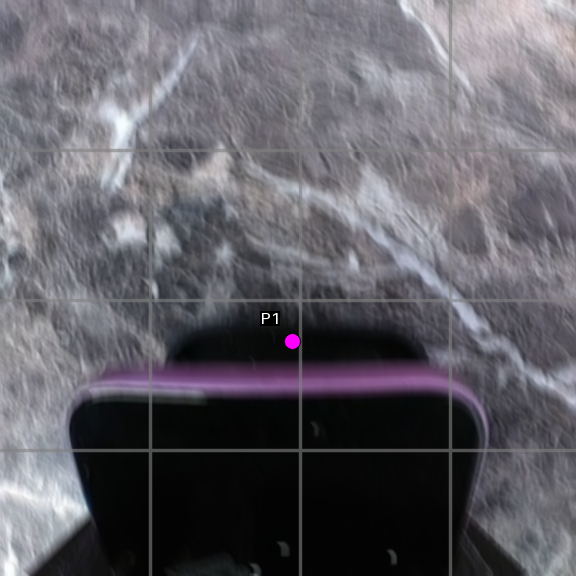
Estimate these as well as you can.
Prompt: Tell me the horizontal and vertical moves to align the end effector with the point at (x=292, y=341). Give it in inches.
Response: right: 0, then up: 1

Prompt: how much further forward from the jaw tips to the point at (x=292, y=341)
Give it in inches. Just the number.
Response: 2

